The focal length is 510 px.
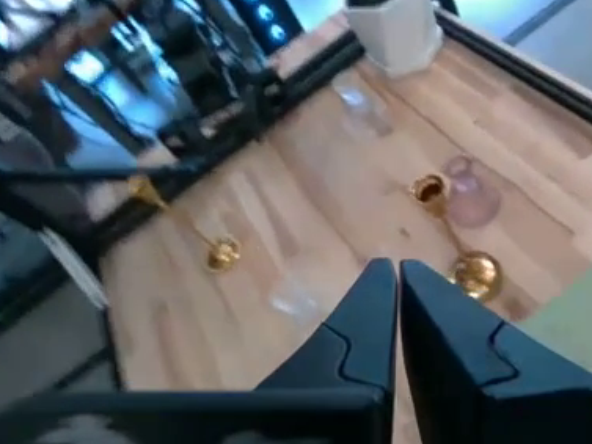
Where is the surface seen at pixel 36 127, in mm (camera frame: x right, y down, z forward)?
(-885, -328, 1860)

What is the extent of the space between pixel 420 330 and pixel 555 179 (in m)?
0.599

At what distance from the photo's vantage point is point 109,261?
938 mm

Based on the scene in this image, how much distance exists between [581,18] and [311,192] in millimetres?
1617

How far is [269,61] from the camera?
101.1 centimetres

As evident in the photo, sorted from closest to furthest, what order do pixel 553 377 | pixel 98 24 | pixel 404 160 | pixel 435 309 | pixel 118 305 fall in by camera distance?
pixel 553 377 → pixel 435 309 → pixel 404 160 → pixel 118 305 → pixel 98 24

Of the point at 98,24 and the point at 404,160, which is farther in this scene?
the point at 98,24

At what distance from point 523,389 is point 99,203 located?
3.480ft

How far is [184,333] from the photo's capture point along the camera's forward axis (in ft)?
2.515

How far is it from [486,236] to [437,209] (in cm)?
18.2

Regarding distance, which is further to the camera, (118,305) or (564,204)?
(118,305)

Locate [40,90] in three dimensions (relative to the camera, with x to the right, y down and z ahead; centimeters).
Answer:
(-85.6, -44.8, 181.2)

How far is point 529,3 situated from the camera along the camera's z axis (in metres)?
1.950

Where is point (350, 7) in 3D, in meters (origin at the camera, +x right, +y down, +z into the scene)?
(0.084, -0.327, 0.758)

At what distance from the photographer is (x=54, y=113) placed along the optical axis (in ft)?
6.111

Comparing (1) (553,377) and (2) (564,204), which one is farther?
(2) (564,204)

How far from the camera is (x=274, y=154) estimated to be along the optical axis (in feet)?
2.887

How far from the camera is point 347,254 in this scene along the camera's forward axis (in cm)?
69.7

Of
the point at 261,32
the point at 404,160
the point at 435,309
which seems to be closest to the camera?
the point at 435,309

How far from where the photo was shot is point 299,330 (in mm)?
674

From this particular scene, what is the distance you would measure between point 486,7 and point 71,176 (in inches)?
74.05

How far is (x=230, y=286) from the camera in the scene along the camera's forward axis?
0.772 metres

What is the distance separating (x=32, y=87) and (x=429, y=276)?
6.140ft
